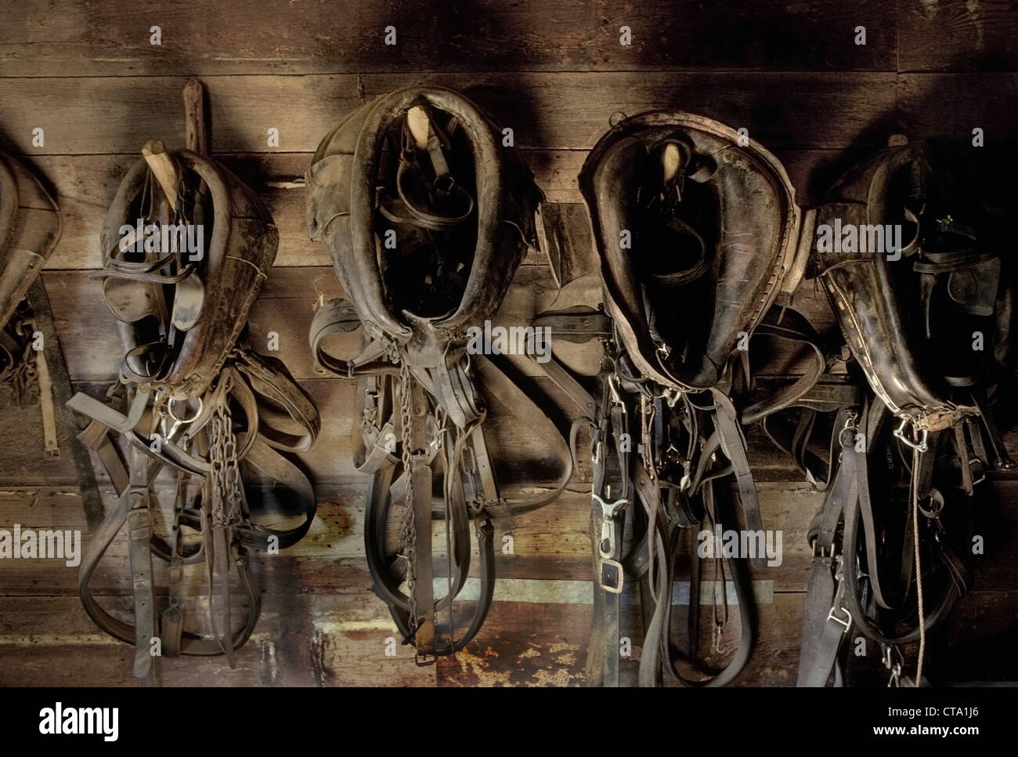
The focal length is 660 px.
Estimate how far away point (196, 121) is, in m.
1.723
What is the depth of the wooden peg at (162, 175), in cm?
155.0
